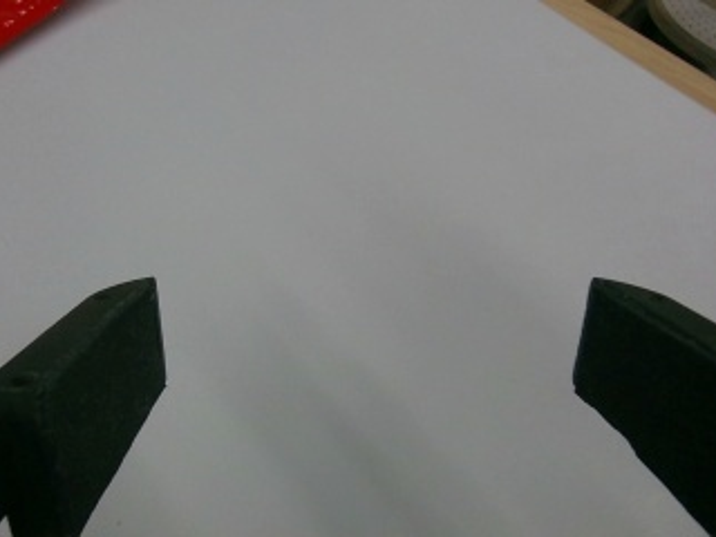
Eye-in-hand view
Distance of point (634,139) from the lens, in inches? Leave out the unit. 11.7
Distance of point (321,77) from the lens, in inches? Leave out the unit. 10.7
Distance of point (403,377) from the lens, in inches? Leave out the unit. 7.4
